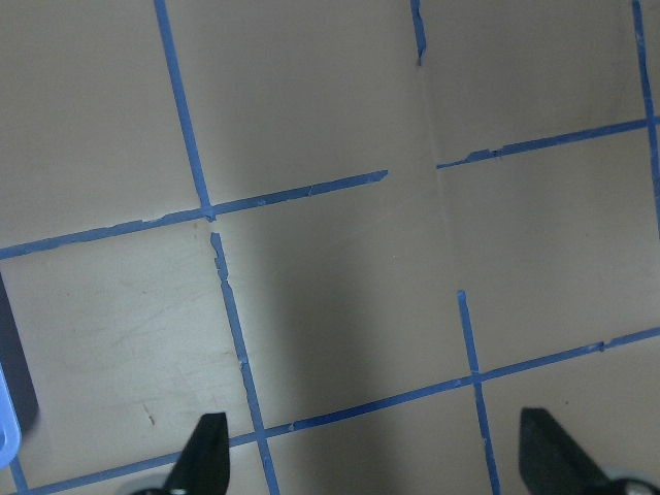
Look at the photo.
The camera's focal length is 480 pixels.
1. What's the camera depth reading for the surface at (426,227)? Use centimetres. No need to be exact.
about 50 cm
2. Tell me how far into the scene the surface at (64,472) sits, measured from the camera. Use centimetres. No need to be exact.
about 48 cm
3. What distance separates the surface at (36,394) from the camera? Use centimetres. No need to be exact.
about 47 cm
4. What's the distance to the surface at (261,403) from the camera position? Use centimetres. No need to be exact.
about 50 cm
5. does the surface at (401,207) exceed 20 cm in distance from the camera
yep
